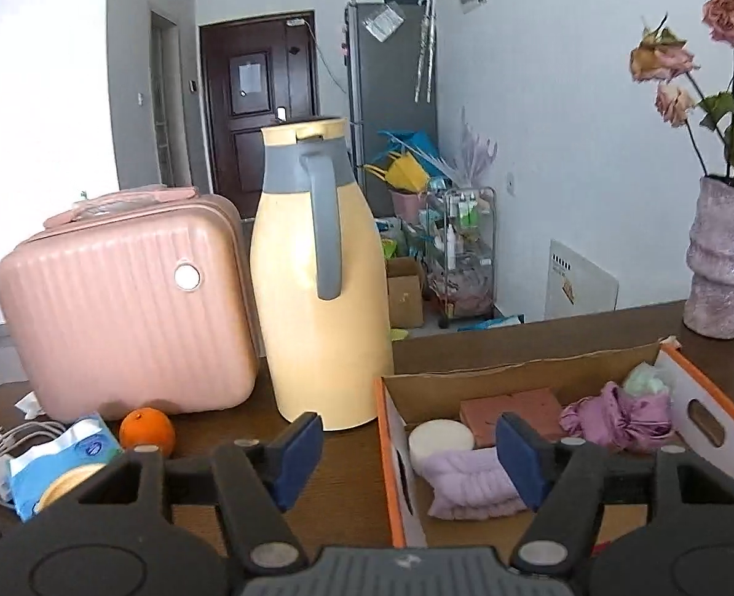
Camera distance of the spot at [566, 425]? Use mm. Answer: 390 millimeters
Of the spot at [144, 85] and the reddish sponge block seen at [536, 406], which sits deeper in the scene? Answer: the spot at [144, 85]
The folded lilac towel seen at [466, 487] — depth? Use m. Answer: 0.338 meters
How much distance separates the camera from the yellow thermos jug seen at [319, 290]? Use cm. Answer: 40.3 centimeters
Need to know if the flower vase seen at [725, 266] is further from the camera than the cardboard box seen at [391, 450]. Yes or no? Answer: yes
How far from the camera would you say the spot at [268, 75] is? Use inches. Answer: 164.8 inches
